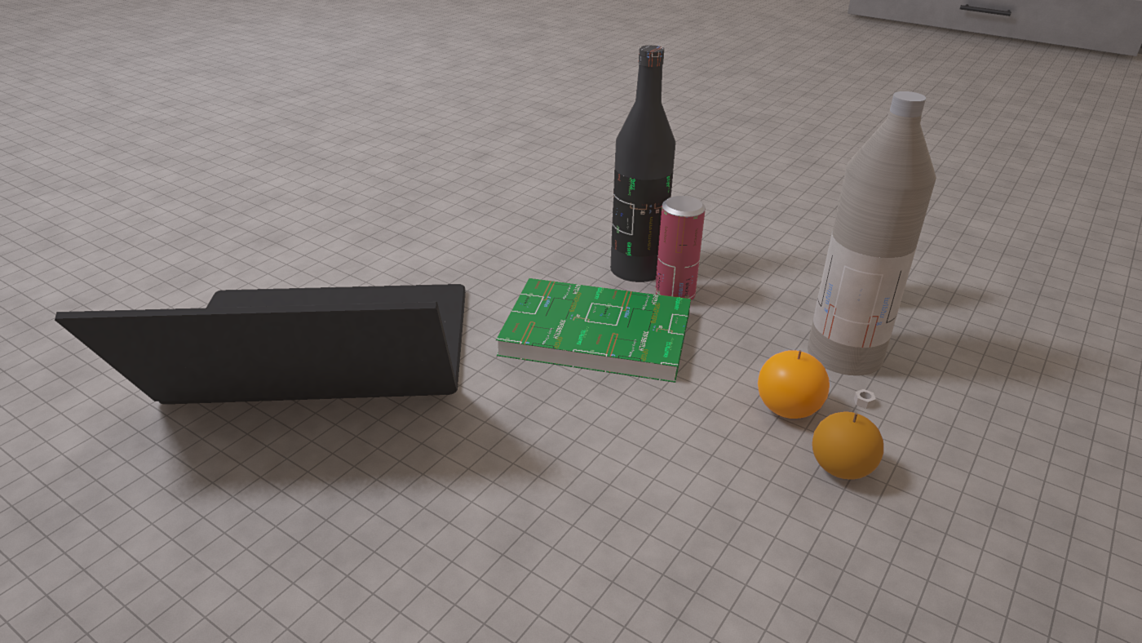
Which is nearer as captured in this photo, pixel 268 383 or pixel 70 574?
pixel 70 574

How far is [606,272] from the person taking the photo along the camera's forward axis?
110.3cm

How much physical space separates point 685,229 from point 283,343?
0.485 metres

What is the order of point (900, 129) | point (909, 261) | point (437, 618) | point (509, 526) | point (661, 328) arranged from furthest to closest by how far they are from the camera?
point (661, 328), point (909, 261), point (900, 129), point (509, 526), point (437, 618)

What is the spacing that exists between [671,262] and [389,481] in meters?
0.442

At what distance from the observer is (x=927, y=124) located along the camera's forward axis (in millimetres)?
1598

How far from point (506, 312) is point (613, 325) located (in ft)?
0.490

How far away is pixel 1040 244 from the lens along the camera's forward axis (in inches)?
46.56

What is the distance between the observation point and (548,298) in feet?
3.289

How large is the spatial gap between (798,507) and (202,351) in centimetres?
57.8

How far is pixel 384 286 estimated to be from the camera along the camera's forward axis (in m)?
1.043

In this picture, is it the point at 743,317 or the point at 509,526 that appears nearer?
the point at 509,526

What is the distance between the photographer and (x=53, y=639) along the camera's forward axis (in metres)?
0.626

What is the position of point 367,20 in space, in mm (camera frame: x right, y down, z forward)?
(-573, -847, 2242)

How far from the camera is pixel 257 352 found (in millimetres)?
755

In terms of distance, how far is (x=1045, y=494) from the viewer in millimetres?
764

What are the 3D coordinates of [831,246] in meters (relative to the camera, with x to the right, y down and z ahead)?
(0.285, -0.082, 0.871)
